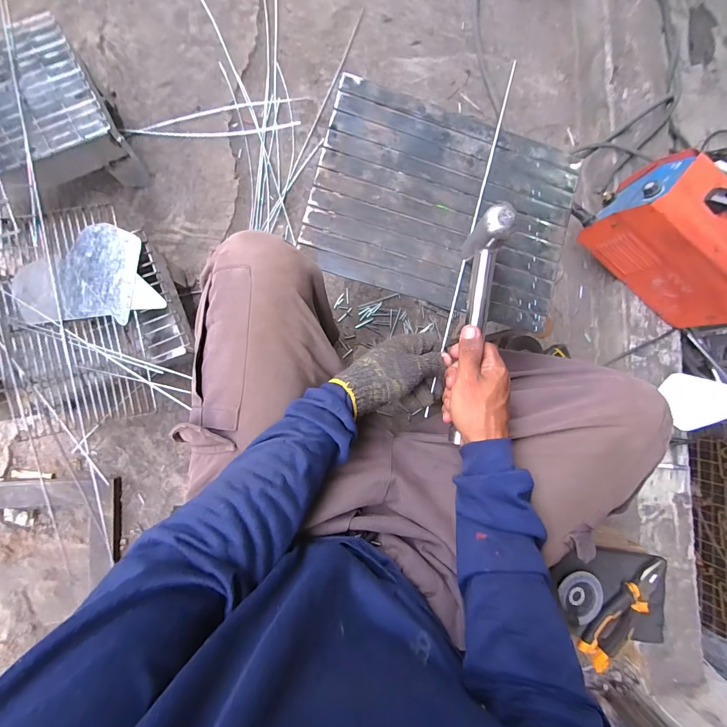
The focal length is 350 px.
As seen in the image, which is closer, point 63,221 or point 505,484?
point 505,484

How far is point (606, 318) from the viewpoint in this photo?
0.85 metres

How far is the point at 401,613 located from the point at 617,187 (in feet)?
3.14

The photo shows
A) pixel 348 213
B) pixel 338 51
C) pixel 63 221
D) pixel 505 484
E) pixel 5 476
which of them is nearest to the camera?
pixel 505 484

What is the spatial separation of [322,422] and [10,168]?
728mm

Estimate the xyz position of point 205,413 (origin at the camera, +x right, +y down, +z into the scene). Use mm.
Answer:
(-157, 50, 345)

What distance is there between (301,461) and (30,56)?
0.86 m

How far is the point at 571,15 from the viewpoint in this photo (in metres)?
0.88

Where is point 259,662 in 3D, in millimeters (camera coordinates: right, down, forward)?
(-63, 181, 210)

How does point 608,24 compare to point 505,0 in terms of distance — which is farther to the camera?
point 505,0

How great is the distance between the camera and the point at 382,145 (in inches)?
17.62

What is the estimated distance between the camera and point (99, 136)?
63.5cm

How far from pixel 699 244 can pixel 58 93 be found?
3.874 ft

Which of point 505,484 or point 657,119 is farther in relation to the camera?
point 657,119

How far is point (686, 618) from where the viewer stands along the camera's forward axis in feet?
2.70

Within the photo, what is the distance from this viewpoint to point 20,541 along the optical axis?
2.432 ft

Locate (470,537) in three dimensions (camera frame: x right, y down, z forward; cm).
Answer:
(10.8, 17.5, 35.0)

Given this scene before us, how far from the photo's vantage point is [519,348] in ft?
2.64

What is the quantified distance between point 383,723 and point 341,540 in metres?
0.16

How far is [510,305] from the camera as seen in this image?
1.520 ft

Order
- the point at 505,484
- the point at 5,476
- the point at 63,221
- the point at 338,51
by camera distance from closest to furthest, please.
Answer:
the point at 505,484 < the point at 63,221 < the point at 5,476 < the point at 338,51

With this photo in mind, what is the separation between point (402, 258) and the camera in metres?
0.45

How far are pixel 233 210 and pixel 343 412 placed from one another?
2.214 feet
